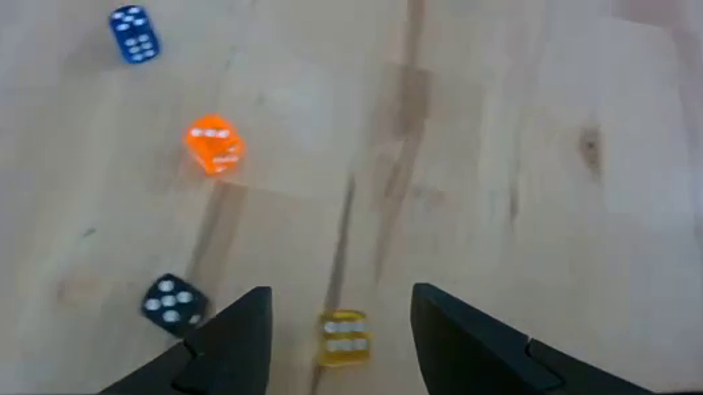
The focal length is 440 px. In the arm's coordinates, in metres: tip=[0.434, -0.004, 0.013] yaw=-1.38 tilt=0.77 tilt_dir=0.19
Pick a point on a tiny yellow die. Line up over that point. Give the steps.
Tiny yellow die: pixel (345, 337)
Spot straight below the gripper: (345, 321)
Offset right in the image ≈ -0.001 m
Offset up in the image ≈ -0.004 m
Image right, in the arm's axes = (cos(yaw), sin(yaw)) = (cos(-1.38), sin(-1.38)) = (0.190, -0.982)
Image up, in the arm's axes = (-sin(yaw), cos(yaw)) = (0.982, 0.190)
Move = offset right * image right + offset up * image up = -0.001 * (0.190, -0.982) + (-0.004) * (0.982, 0.190) = (-0.004, 0.000) m
Goal = tip + move = (0.434, -0.004) + (-0.004, 0.000) = (0.430, -0.004) m
Distance to move = sqrt((-0.004)^2 + 0.000^2) = 0.004 m
Lined up before the move (within 0.02 m)? 0.004 < 0.02, so yes
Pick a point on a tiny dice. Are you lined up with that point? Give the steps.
Tiny dice: pixel (174, 305)
Spot straight below the gripper: (345, 321)
Offset right in the image ≈ -0.046 m
Offset up in the image ≈ 0.003 m
Image right, in the arm's axes = (cos(yaw), sin(yaw)) = (cos(-1.38), sin(-1.38)) = (0.190, -0.982)
Image up, in the arm's axes = (-sin(yaw), cos(yaw)) = (0.982, 0.190)
Move = offset right * image right + offset up * image up = -0.046 * (0.190, -0.982) + 0.003 * (0.982, 0.190) = (-0.006, 0.046) m
Goal = tip + move = (0.434, -0.004) + (-0.006, 0.046) = (0.428, 0.042) m
Distance to move = sqrt((-0.006)^2 + 0.046^2) = 0.046 m
Lined up (within 0.02 m)? 0.046 >= 0.02, so no
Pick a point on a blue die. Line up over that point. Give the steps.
Blue die: pixel (130, 24)
Spot straight below the gripper: (345, 321)
Offset right in the image ≈ -0.073 m
Offset up in the image ≈ 0.101 m
Image right, in the arm's axes = (cos(yaw), sin(yaw)) = (cos(-1.38), sin(-1.38)) = (0.190, -0.982)
Image up, in the arm's axes = (-sin(yaw), cos(yaw)) = (0.982, 0.190)
Move = offset right * image right + offset up * image up = -0.073 * (0.190, -0.982) + 0.101 * (0.982, 0.190) = (0.085, 0.091) m
Goal = tip + move = (0.434, -0.004) + (0.085, 0.091) = (0.519, 0.087) m
Distance to move = sqrt(0.085^2 + 0.091^2) = 0.125 m
Lined up before the move (within 0.02 m)? 0.125 >= 0.02, so no
